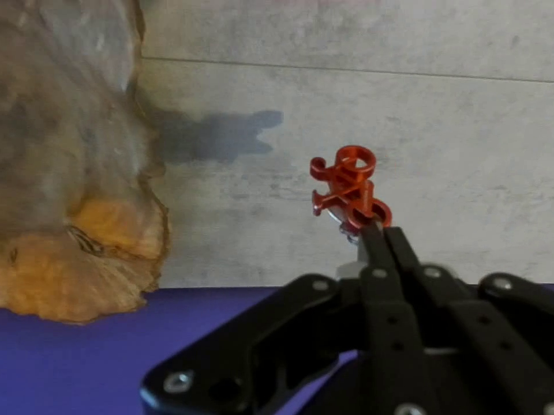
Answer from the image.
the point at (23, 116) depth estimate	281 millimetres.
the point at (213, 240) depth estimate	378 millimetres.
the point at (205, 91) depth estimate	286 millimetres.
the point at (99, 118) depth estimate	272 millimetres.
